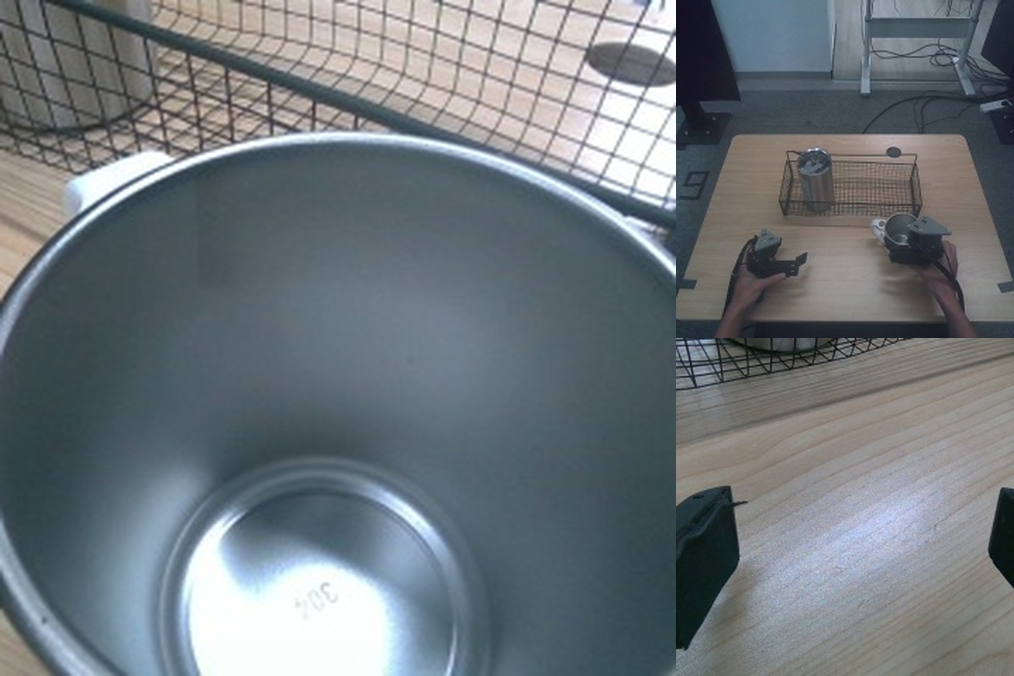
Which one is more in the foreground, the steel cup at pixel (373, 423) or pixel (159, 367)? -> pixel (159, 367)
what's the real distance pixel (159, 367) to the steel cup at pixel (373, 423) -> 42 mm
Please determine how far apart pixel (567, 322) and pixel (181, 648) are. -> 79 mm
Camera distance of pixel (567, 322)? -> 90 mm
